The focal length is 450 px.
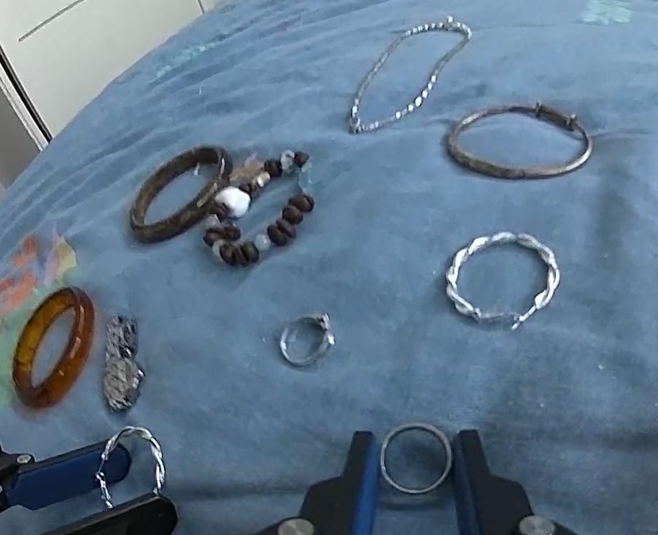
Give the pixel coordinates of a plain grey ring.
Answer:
(416, 460)

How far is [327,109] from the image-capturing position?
0.902 feet

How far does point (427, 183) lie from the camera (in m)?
0.19

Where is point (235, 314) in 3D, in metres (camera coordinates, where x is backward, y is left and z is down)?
(-0.185, 0.039, 0.019)

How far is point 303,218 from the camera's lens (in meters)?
0.21

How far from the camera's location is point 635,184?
5.88 inches

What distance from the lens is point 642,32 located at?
0.868ft

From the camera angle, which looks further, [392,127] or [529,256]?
[392,127]

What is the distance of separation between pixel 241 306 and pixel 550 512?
0.459 ft

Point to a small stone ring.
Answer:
[308, 339]

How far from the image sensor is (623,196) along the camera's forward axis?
0.485 feet

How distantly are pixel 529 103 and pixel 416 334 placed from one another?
15.4 centimetres

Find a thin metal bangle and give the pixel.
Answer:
[518,148]

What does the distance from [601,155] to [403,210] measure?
9.4cm

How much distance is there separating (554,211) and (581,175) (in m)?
0.03

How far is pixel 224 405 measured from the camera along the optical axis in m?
0.16

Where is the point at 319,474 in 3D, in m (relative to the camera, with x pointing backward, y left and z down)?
(-0.125, 0.005, 0.061)

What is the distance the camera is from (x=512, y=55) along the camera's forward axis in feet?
0.87

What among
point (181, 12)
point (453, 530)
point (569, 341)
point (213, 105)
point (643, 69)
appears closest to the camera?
point (453, 530)

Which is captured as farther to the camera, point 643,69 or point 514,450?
point 643,69
